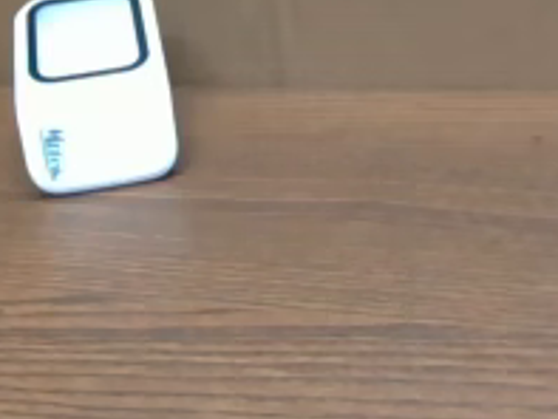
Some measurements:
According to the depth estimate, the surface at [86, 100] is 519 mm from the camera.
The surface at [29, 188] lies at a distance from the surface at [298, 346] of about 228 mm.
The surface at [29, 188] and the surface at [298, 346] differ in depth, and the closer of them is the surface at [298, 346].
